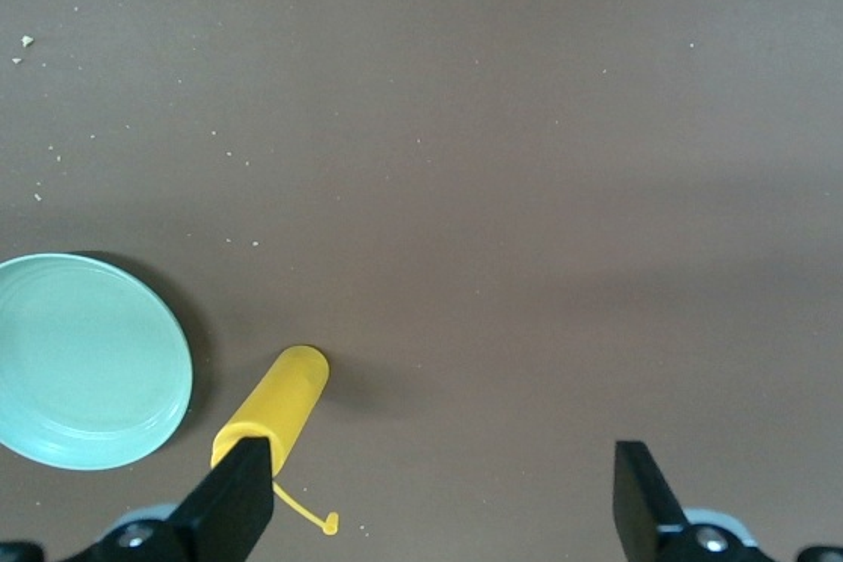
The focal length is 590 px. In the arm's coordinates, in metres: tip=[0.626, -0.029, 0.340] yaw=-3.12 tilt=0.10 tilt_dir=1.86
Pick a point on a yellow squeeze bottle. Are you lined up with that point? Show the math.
Yellow squeeze bottle: at (274, 413)
Where the gripper would land: (460, 229)
Gap right in the picture ≈ -0.132 m
Gap up in the picture ≈ -0.108 m
Picture right, in the arm's axes = (cos(yaw), sin(yaw)) = (cos(-3.12), sin(-3.12)) = (-1.000, -0.022)
Picture up, in the arm's axes = (-sin(yaw), cos(yaw)) = (0.022, -1.000)
Move = gap right · picture right + gap up · picture up = -0.132 · (-1.000, -0.022) + (-0.108) · (0.022, -1.000) = (0.130, 0.111) m
New position = tip + move = (0.626, -0.029) + (0.130, 0.111) = (0.756, 0.082) m
Length of the move = √(0.130² + 0.111²) = 0.171 m
Lined up (within 0.02 m)? 0.171 ≥ 0.02, so no
